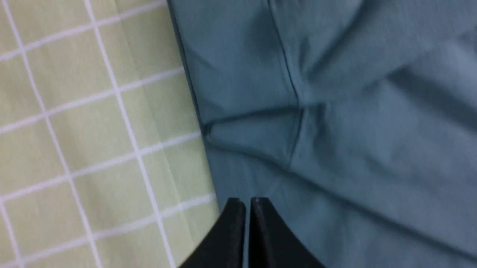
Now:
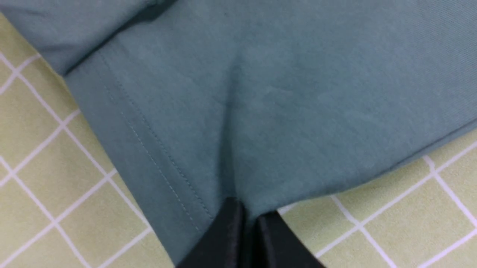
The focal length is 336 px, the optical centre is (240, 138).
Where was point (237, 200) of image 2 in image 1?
on the gripper
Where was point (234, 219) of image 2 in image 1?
on the gripper
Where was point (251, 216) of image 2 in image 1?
on the gripper
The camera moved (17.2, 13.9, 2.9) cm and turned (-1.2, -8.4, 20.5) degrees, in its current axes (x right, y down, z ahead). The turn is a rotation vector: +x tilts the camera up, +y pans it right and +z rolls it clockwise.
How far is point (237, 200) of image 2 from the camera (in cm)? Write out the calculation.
Match in image 1: it moves with the camera, so can't triangulate
Depth ≈ 11.2 cm
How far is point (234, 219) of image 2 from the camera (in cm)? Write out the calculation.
Match in image 1: it moves with the camera, so can't triangulate
Depth ≈ 9.7 cm
